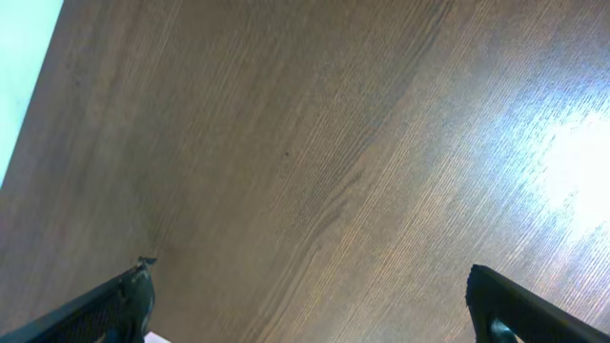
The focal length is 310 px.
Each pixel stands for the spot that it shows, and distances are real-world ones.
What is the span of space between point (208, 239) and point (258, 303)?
0.100m

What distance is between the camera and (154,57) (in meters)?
0.369

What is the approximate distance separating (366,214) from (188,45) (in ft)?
0.936

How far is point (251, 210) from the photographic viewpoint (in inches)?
14.49

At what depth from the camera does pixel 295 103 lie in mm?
348

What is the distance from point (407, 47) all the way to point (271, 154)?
7.39 inches

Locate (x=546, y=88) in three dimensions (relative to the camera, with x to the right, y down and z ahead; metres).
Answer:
(0.246, -0.083, 0.308)

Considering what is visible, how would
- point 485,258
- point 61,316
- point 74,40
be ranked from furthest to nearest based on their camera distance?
point 74,40, point 485,258, point 61,316

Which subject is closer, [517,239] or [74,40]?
[517,239]

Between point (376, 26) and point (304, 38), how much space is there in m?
0.077

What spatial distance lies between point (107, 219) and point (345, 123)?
1.078ft

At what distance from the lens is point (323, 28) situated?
0.336 metres

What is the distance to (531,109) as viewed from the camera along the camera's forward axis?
1.023 feet

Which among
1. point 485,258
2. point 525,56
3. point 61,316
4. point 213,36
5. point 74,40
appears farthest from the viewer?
point 74,40

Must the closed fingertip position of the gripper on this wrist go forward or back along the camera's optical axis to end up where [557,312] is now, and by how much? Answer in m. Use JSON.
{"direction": "back", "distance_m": 0.029}

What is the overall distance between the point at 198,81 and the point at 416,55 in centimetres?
24.5

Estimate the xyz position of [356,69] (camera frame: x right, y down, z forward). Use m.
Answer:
(0.059, -0.110, 0.335)

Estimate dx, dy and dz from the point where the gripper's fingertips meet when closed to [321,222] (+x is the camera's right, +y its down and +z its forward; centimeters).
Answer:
(2.3, 2.5, 26.2)

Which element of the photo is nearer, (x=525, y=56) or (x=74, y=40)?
(x=525, y=56)

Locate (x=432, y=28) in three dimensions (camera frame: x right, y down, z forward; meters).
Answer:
(0.135, -0.148, 0.319)

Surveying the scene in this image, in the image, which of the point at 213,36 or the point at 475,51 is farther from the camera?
the point at 213,36

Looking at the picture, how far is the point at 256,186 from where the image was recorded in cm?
36.4

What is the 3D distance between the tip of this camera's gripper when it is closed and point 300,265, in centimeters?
28.1

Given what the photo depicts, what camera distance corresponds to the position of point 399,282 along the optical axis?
0.349 metres

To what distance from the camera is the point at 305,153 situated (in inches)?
13.85

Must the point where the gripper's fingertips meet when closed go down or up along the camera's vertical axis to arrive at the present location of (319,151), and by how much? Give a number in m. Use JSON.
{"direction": "up", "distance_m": 0.057}

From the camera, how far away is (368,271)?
0.353m
